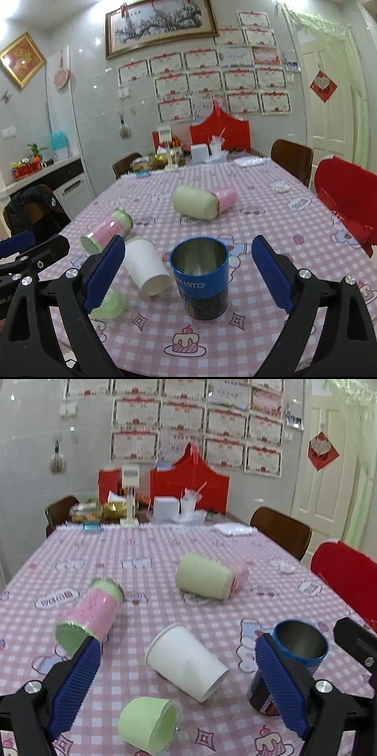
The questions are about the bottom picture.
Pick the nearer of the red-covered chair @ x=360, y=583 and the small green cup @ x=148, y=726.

the small green cup

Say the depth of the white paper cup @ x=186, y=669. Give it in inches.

~9.8 in

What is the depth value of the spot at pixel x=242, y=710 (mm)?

~249 mm

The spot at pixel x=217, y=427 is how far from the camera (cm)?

~123.4 cm

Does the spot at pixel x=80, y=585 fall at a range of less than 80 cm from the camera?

yes

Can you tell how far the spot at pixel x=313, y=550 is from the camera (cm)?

~224.6 cm

